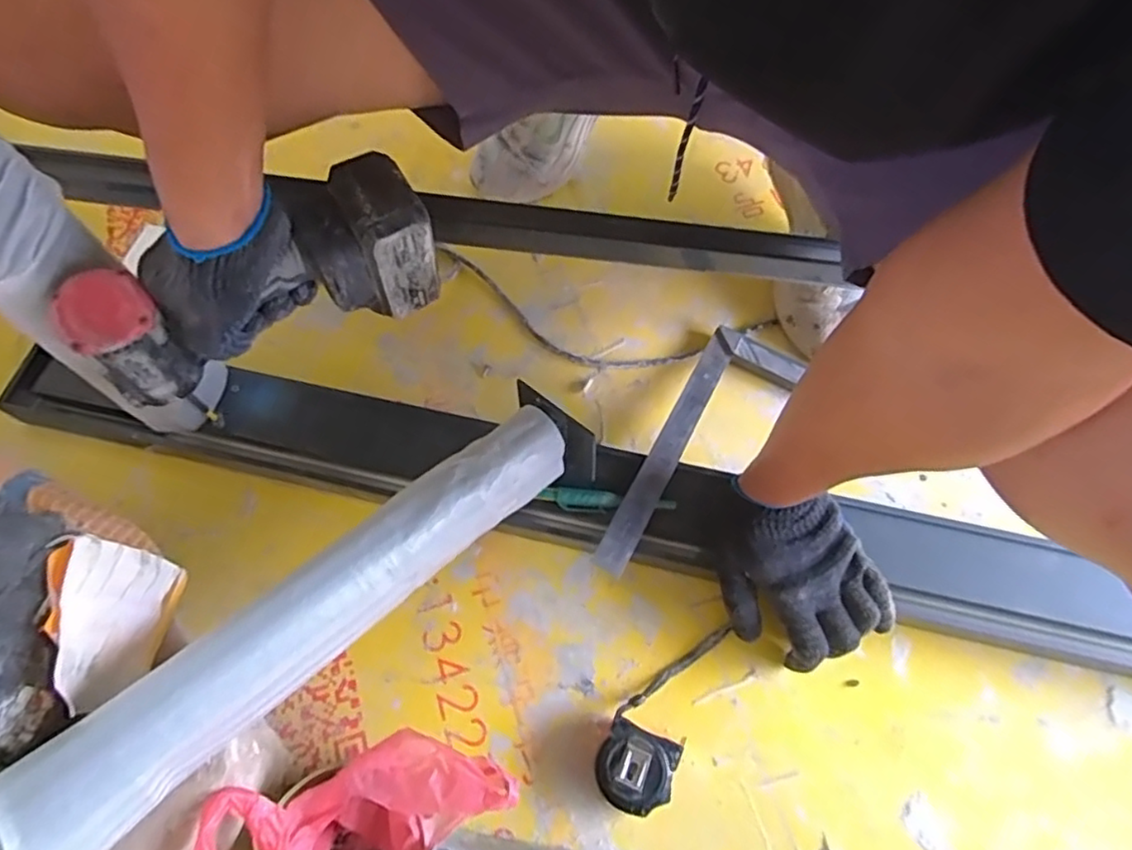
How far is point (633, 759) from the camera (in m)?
0.49
